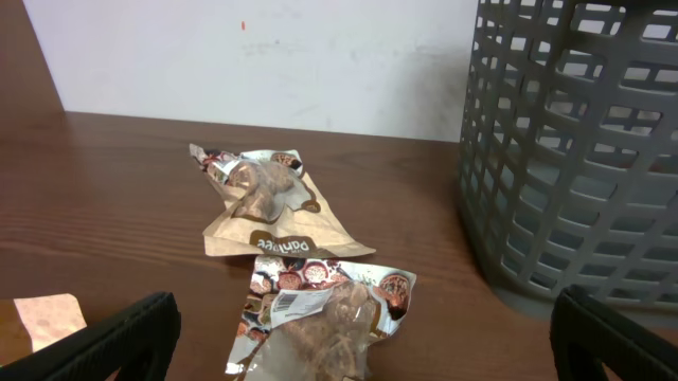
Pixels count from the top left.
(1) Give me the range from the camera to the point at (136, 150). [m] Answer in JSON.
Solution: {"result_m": 0.520}
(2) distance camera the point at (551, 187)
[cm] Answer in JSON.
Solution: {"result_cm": 22.3}
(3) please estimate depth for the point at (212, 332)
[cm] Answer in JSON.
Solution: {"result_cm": 27.0}
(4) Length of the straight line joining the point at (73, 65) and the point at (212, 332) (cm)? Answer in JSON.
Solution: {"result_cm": 59.1}
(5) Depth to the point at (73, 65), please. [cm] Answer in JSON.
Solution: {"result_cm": 59.4}
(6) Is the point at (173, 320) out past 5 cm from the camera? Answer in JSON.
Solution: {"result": true}
